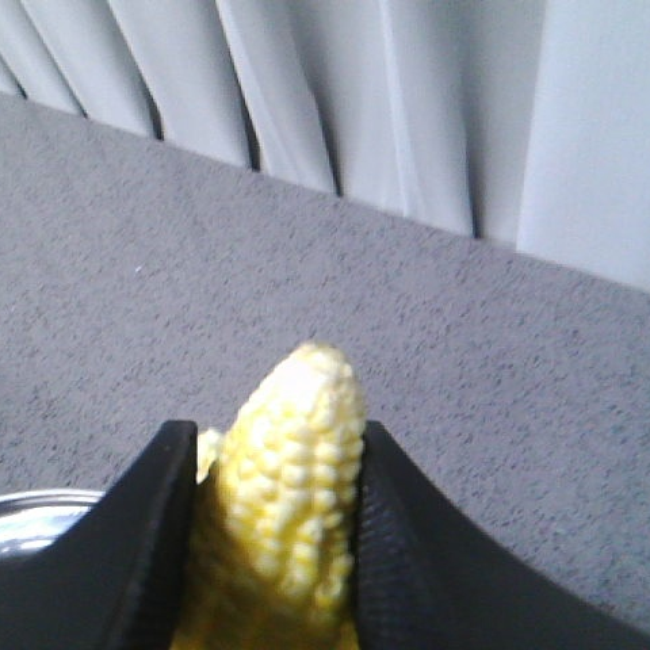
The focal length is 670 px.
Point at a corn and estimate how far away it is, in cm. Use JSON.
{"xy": [270, 562], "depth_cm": 9.6}
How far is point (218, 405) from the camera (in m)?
0.425
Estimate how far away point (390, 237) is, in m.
0.491
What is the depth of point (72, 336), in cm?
49.9
